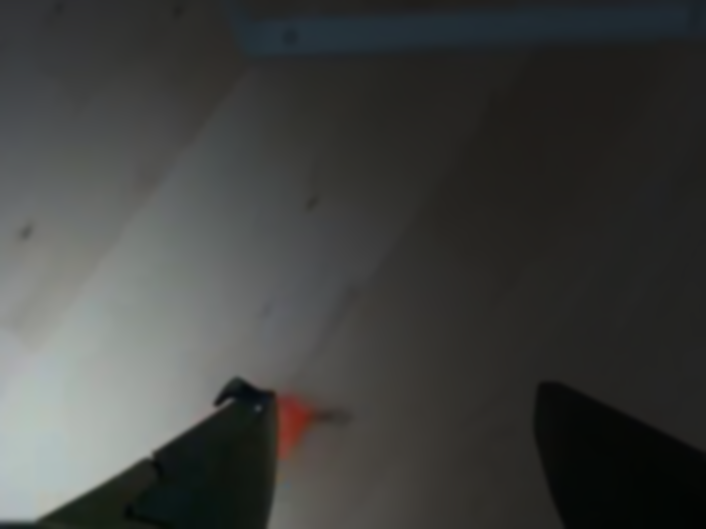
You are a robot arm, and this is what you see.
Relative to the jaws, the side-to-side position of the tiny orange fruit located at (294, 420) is 3.2cm to the left.
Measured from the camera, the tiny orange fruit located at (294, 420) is 21.9cm away.
